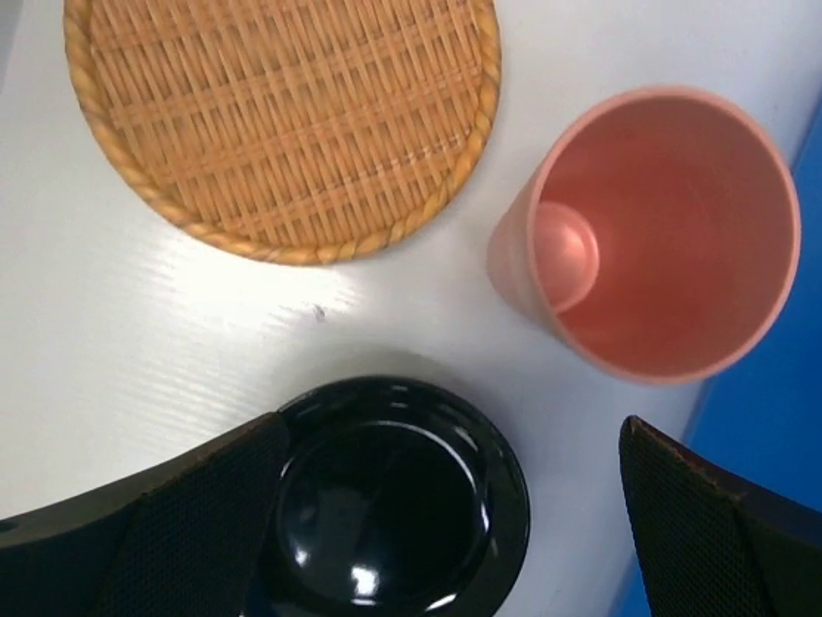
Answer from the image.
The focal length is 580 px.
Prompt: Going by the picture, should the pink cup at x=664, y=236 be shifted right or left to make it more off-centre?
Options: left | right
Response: right

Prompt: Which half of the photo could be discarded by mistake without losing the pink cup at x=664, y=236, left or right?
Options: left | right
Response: left

